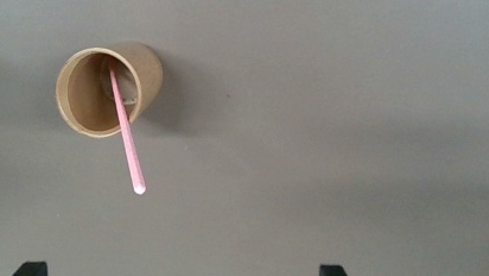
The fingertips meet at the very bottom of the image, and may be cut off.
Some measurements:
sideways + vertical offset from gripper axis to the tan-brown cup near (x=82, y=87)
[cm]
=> left 12.4, up 4.5
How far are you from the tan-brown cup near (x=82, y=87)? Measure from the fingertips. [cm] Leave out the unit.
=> 33.5
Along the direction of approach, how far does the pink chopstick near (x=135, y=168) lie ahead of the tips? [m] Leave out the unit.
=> 0.220
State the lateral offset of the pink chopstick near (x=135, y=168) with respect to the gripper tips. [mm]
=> left 56
